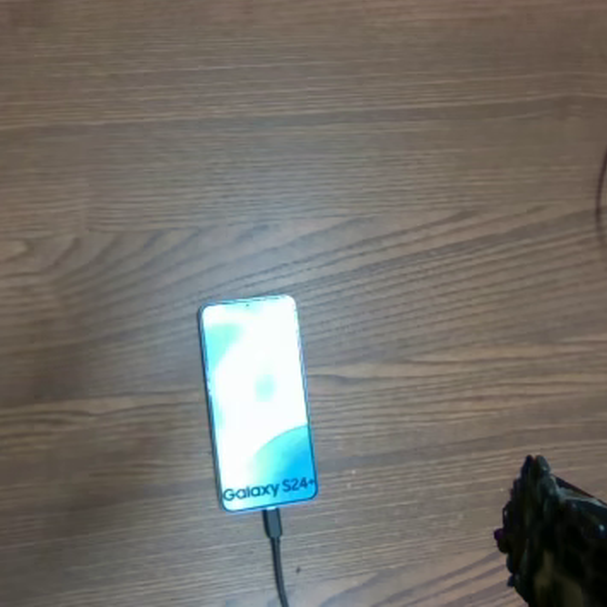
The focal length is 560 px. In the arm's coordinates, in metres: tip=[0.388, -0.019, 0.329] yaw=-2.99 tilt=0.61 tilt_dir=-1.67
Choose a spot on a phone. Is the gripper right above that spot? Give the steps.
Phone: at (255, 377)
Spot straight below the gripper: (175, 402)
Error right in the picture ≈ 0.060 m
Error up in the picture ≈ 0.020 m
Picture right, in the arm's axes = (cos(yaw), sin(yaw)) = (cos(-2.99), sin(-2.99)) = (-0.989, -0.151)
Picture up, in the arm's axes = (-sin(yaw), cos(yaw)) = (0.151, -0.989)
Move = error right × picture right + error up × picture up = 0.060 × (-0.989, -0.151) + 0.020 × (0.151, -0.989) = (-0.056, -0.029) m
Target = tip + move = (0.388, -0.019) + (-0.056, -0.029) = (0.332, -0.048) m
Distance to move = √((-0.056)² + (-0.029)²) = 0.063 m
Lined up (within 0.02 m)? 0.063 ≥ 0.02, so no
